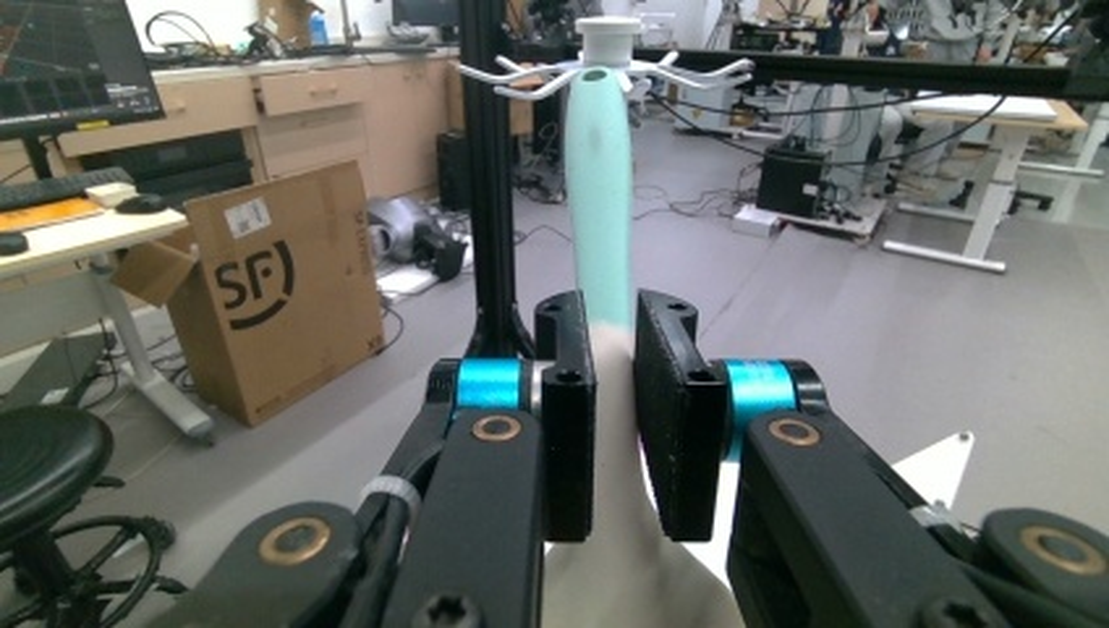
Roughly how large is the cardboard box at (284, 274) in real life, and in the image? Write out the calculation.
Actual size ≈ 60.6 cm
Edges: (180, 340), (365, 225)
Apparent size = √((365 − 180)² + (340 − 225)²) = 218 px
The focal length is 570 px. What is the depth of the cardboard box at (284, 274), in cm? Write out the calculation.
Depth = focal length × actual size ÷ apparent size = 570 × 60.6 ÷ 218 = 158.4 cm
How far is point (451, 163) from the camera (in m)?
3.144
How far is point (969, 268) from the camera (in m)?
2.653
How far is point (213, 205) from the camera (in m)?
1.346
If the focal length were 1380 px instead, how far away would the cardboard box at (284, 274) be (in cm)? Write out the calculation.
Depth = focal length × actual size ÷ apparent size = 1380 × 60.6 ÷ 218 = 383.6 cm
